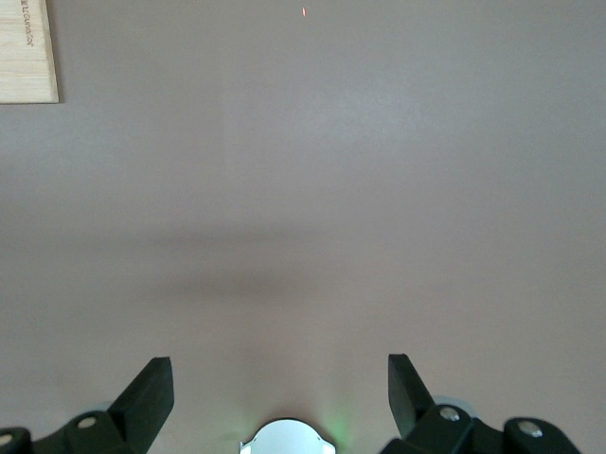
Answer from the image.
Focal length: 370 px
Along the camera's viewing axis, the surface at (x=395, y=147) is 62.1 cm out.
Seen from the camera, the surface at (x=397, y=16) lies at a depth of 58.2 cm.
As the crow flies, the surface at (x=26, y=125) to the surface at (x=397, y=16) is 64.6 cm.
From the lens, the surface at (x=406, y=28) is about 58.5 cm away.
The z-distance from the camera to the surface at (x=245, y=48) is 59.4 cm.
